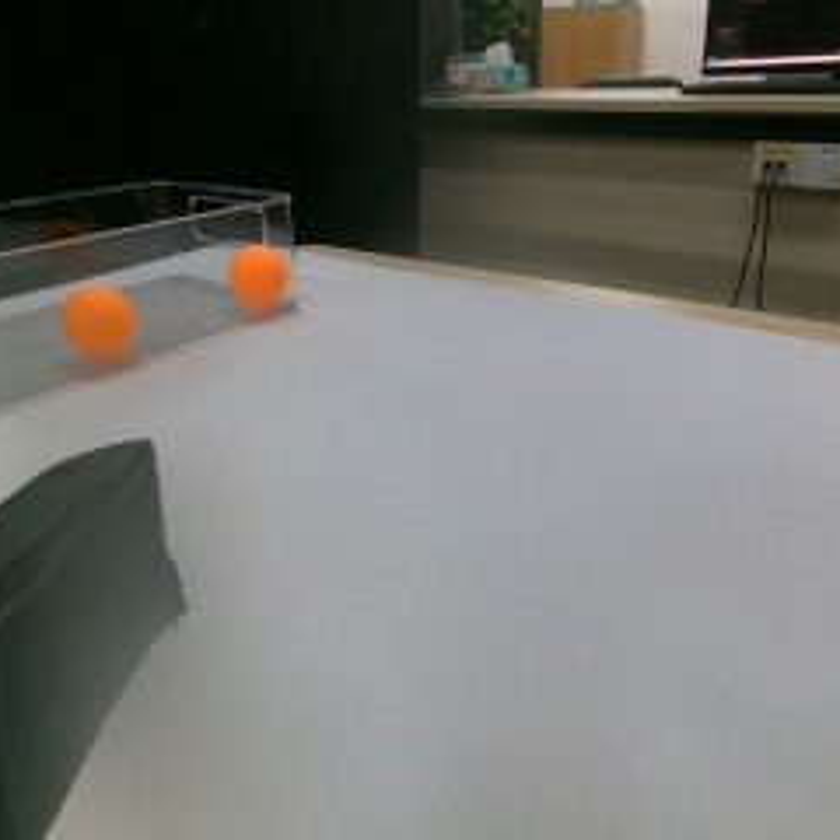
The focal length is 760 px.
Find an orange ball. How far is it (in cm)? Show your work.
Position in the image: (103, 320)
Opposite edges: (72, 294), (124, 346)
Apparent span = √((124 − 72)² + (346 − 294)²) = 74 px
Physical span ≈ 4.1 cm
Distance = focal length × physical span / apparent span = 760 × 4.1 / 74 = 42.1 cm
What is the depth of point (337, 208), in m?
1.204
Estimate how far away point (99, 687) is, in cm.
7.3
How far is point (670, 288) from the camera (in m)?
1.652
